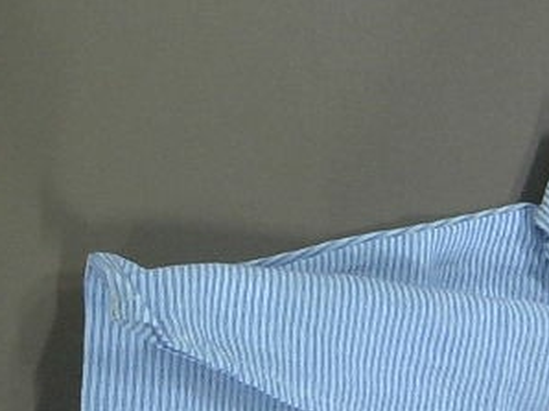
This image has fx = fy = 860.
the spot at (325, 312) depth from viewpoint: 10 inches.
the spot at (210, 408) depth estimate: 10 inches.
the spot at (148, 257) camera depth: 10 inches.
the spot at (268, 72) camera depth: 11 inches.
